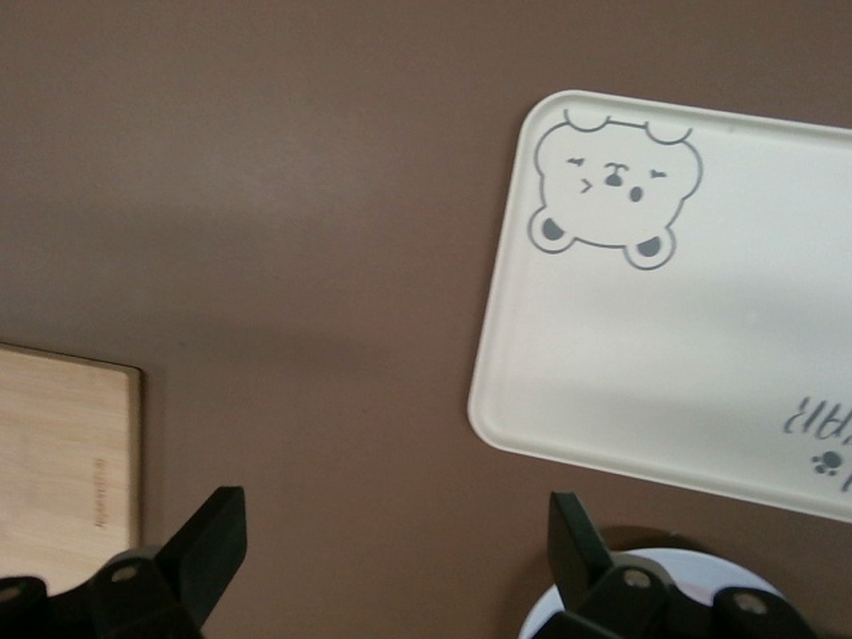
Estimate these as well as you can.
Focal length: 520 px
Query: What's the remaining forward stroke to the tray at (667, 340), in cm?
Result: 21.9 cm or so.
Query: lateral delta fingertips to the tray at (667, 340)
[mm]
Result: Should be 185 mm right.
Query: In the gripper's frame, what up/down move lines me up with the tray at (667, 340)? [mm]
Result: You'd move 32 mm up.
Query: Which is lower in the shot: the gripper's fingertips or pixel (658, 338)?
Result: The gripper's fingertips are lower in the shot.
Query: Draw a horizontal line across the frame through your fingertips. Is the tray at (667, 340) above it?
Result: Yes.
